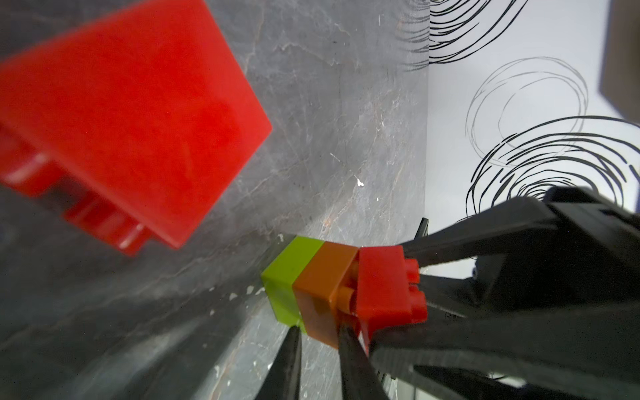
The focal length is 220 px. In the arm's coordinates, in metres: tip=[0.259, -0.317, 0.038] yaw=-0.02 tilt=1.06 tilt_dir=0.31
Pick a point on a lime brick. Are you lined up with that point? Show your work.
Lime brick: pixel (290, 273)
Going straight down, the gripper lands at: (318, 328)
Error right in the image: about 0.004 m
Error up in the image: about 0.018 m
Image right, in the arm's axes = (cos(yaw), sin(yaw)) = (cos(-0.02), sin(-0.02)) = (1.000, -0.020)
Image up, in the arm's axes = (-sin(yaw), cos(yaw)) = (0.020, 1.000)
Move = error right * image right + error up * image up = 0.004 * (1.000, -0.020) + 0.018 * (0.020, 1.000) = (0.004, 0.018) m
Target = tip + move = (0.259, -0.317) + (0.004, 0.018) = (0.263, -0.299) m
Distance to move = sqrt(0.004^2 + 0.018^2) = 0.018 m
Lined up (within 0.02 m)? 0.018 < 0.02, so yes
